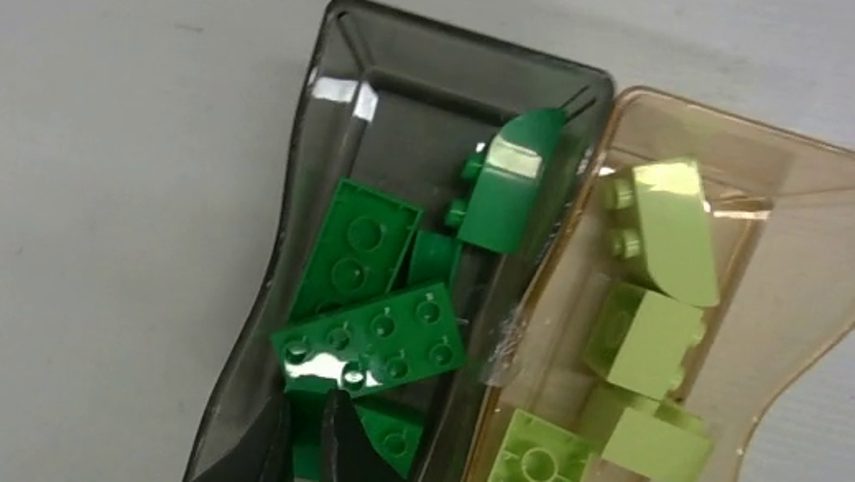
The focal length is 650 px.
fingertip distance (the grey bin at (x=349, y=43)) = 4.3 in
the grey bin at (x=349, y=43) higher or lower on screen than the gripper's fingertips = Higher
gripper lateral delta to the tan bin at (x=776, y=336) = Right by 6.4 in
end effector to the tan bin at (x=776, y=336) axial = 2.4 in
